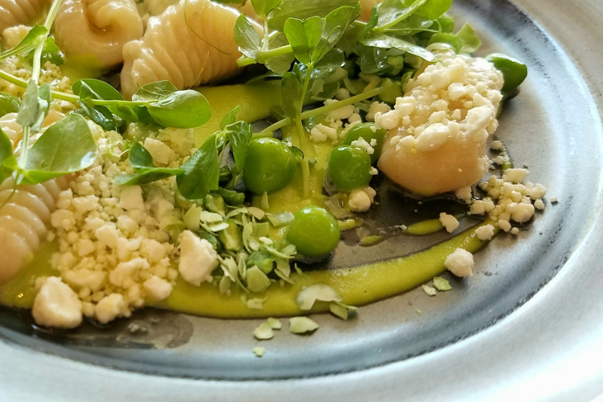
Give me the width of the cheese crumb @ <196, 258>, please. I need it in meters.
The cheese crumb @ <196, 258> has a width of 0.008 metres.
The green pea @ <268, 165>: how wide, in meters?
For the green pea @ <268, 165>, the width is 0.011 metres.
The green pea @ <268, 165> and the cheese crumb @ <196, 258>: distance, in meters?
The distance from the green pea @ <268, 165> to the cheese crumb @ <196, 258> is 0.030 metres.
